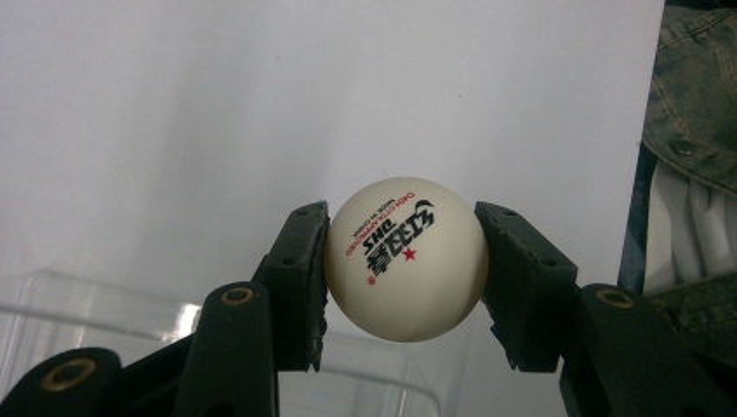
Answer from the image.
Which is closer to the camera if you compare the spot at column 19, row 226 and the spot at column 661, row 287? spot at column 19, row 226
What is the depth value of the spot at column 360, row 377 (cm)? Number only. 24.9
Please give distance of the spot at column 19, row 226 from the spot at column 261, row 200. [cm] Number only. 15.8
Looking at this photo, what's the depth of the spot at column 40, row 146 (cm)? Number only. 24.7
